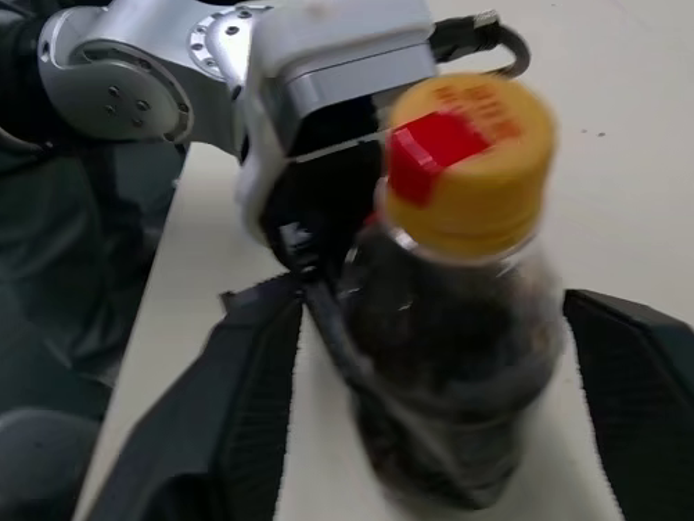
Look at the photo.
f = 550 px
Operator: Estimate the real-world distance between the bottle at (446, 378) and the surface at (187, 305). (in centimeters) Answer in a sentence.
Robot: The surface at (187, 305) lies at a distance from the bottle at (446, 378) of about 20.5cm.
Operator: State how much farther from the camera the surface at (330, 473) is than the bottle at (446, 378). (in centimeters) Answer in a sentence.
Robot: The surface at (330, 473) is more remote from the camera than the bottle at (446, 378) by 10.1cm.
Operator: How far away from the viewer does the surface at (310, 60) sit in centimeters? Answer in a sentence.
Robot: The distance between the lens and the surface at (310, 60) is 12.8cm.
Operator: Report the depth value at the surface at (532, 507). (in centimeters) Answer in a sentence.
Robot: The range from the camera to the surface at (532, 507) is 19.0cm.
